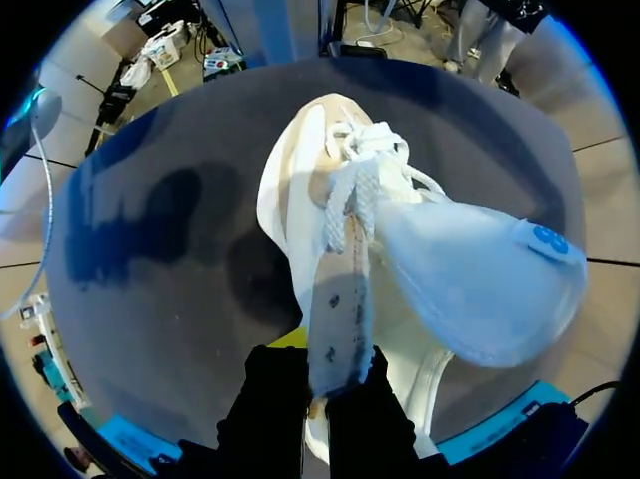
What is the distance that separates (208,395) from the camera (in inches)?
7.99

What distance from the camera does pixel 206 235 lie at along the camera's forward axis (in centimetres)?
20.3

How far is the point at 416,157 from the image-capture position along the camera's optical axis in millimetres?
203

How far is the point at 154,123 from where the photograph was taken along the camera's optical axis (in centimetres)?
20.2

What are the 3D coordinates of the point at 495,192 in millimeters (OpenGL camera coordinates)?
(231, 64, -204)

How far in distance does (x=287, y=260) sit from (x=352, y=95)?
0.200 m

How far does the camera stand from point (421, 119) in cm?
20.3

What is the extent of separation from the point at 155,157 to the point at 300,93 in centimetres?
20.4

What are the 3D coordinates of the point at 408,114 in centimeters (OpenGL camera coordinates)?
(10.4, 14.8, -20.3)

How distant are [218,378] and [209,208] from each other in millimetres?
210

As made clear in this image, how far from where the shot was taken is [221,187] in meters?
0.203

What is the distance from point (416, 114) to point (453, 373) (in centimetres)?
33.9

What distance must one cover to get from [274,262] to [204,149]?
6.11 inches

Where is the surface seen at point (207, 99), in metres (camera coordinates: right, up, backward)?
(-0.145, 0.184, -0.202)

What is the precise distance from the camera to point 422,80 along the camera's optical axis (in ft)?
0.663

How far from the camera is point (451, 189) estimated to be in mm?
203

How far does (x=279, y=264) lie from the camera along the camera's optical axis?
203 mm

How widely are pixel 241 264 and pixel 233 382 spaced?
155 millimetres
